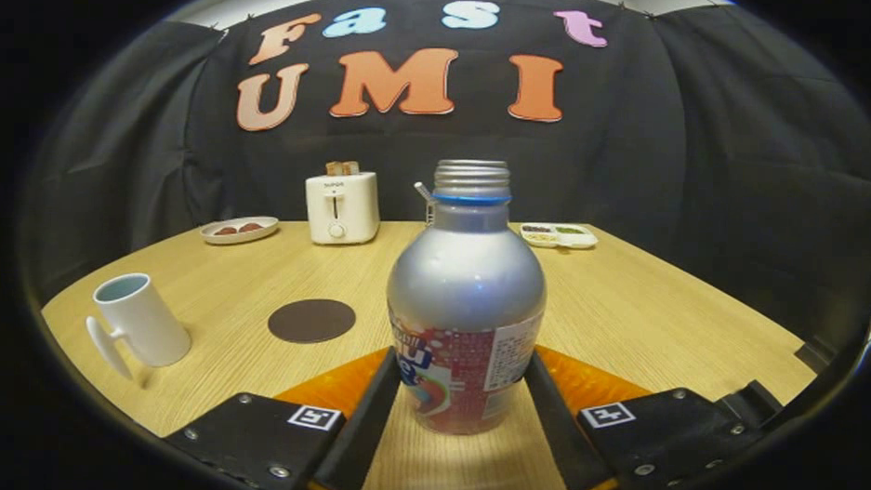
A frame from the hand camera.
**Question:** How wide is the silver bottle at 464,289, so I know how far to open the claw (millimetres)? Just the number.
**Answer:** 62

**Question:** Camera-wise, the wooden table at 650,310 or the white toaster at 343,206, which is closer?
**Answer:** wooden table

**Question:** How far away from the viewer does the silver bottle at 464,289 sit (millimetres)? Just the number.
**Answer:** 102

